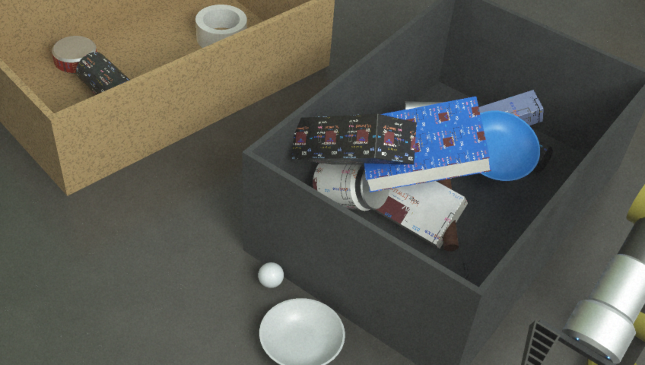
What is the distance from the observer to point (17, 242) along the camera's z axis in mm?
1367

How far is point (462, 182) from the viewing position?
152.5cm

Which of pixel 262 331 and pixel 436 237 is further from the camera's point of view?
pixel 436 237

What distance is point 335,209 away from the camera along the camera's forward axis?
1.166 meters

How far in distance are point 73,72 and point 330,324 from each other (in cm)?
76.4

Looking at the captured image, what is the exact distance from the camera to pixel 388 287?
3.902 ft

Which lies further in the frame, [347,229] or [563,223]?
[563,223]

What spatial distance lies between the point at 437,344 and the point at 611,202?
518 millimetres

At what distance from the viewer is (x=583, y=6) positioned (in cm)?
196.1

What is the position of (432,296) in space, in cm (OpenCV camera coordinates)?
(14.7, 15.2, 113.8)

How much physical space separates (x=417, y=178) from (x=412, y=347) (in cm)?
25.3

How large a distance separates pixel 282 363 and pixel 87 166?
1.624 feet

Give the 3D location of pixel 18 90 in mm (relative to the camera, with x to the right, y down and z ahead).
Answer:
(-495, -149, 1385)

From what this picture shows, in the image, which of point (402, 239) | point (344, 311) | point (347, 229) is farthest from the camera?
point (402, 239)

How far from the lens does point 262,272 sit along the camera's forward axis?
4.308 feet

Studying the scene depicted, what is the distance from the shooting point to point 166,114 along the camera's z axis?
149.6 cm

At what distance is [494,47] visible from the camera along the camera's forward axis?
1592 millimetres

